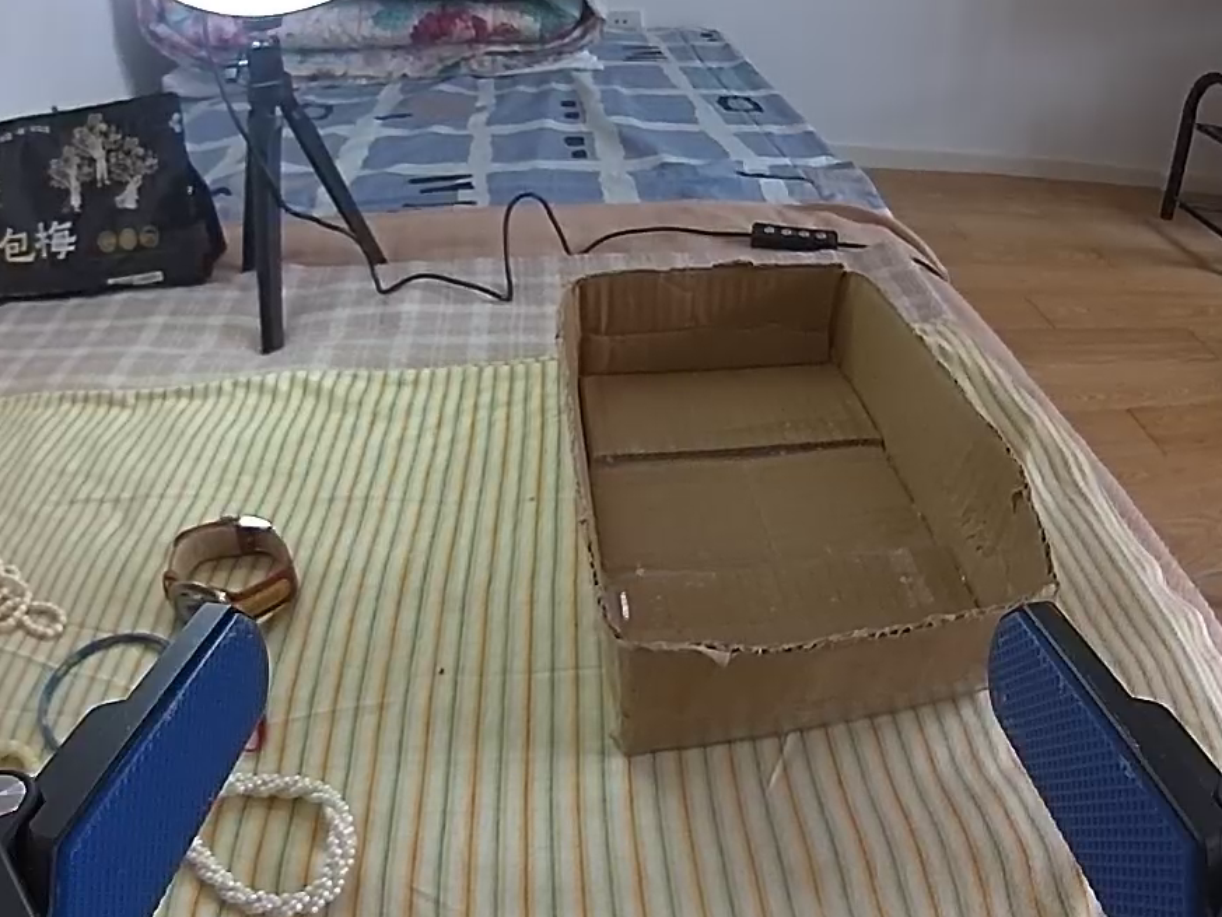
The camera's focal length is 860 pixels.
Prompt: which way does the cardboard box near (812, 531) need to move to get to the brown watch? left or right?
Response: left

Prompt: Locate the black printed bag near (58, 202) first; is the cardboard box near (812, 531) on its left or right side in the image?
Response: right

Prompt: Would the cardboard box near (812, 531) turn out narrow enough for fingers spreading to 8 centimeters? (Y/N)
Response: N

Prompt: In screen terms, is the black printed bag near (58, 202) up or down from the cardboard box near (812, 531)?
Response: up

Prompt: Suppose the cardboard box near (812, 531) doesn't move. Would the black printed bag near (58, 202) have to travel farther from the camera or closer to the camera to reach it?
Response: closer

